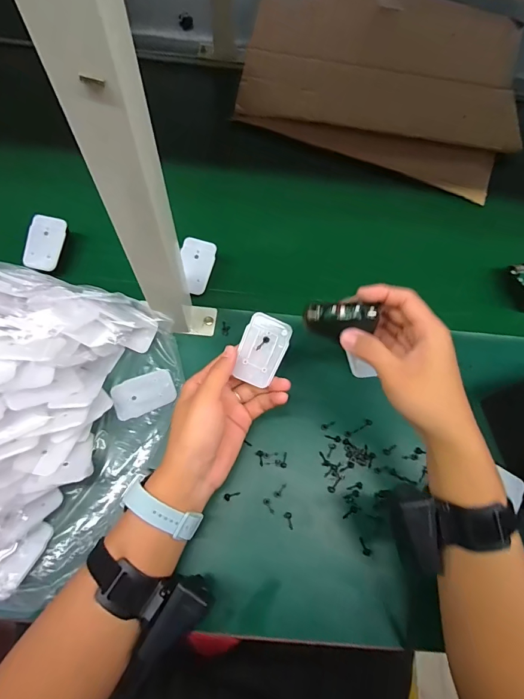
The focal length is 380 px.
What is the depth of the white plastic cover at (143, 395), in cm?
44.0
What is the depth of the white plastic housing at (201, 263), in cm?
48.4
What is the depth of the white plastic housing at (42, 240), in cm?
48.2
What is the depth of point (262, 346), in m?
0.377
